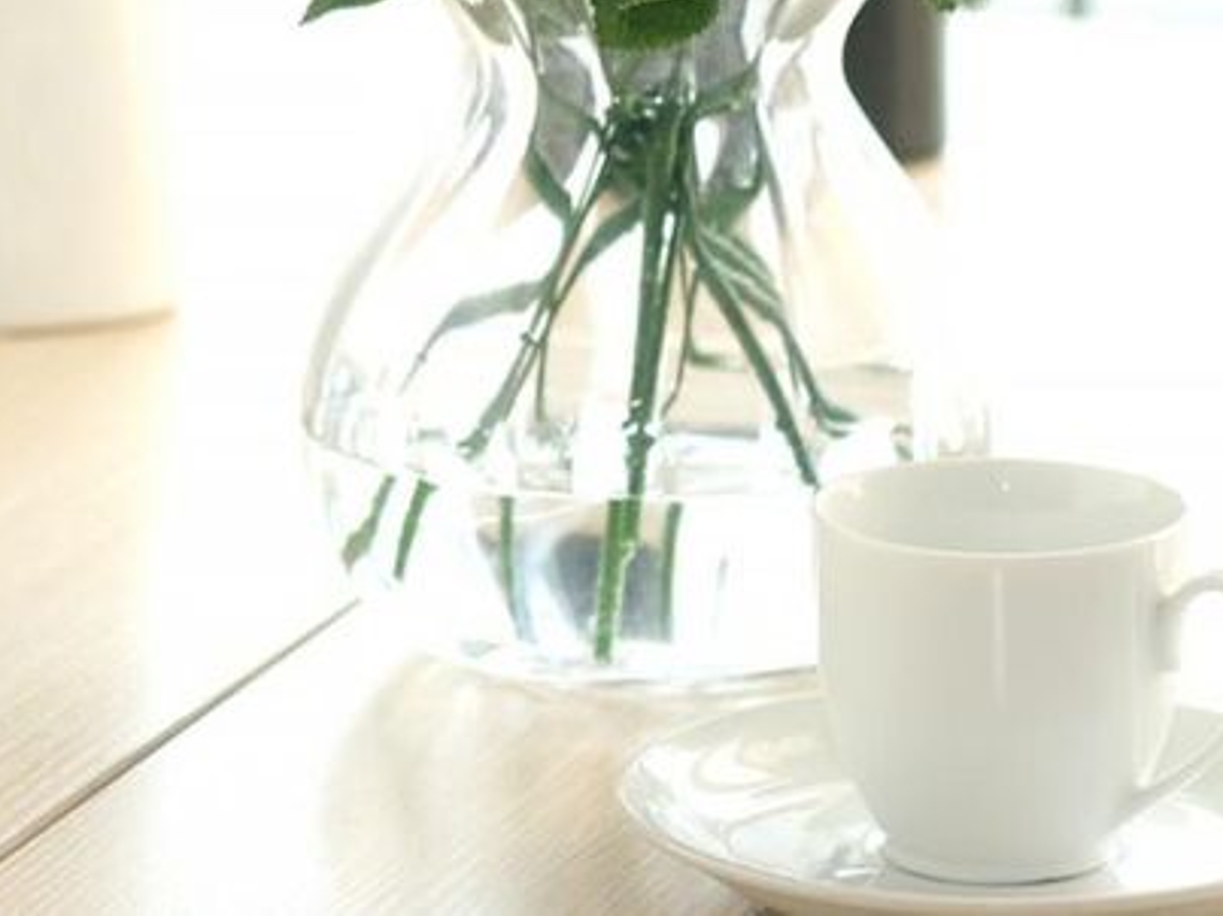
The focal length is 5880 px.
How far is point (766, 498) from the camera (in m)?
1.219
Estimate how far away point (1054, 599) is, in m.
1.085
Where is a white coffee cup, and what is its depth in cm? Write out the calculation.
Position in the image: (1012, 656)
Opposite edges: (969, 462), (1060, 875)
Apparent size = sqrt((1060 - 969)^2 + (875 - 462)^2) = 423 px
Actual size: about 7.9 cm
Distance = focal length * actual size / apparent size = 5880 * 7.9 / 423 = 109.8 cm
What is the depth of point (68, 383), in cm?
150.3
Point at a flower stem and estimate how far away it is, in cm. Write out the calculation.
Position in the image: (644, 356)
Opposite edges: (608, 659), (675, 95)
Apparent size = sqrt((675 - 608)^2 + (659 - 95)^2) = 568 px
Actual size: about 11.9 cm
Distance = focal length * actual size / apparent size = 5880 * 11.9 / 568 = 123.2 cm
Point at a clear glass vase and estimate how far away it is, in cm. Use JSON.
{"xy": [626, 338], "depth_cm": 122.8}
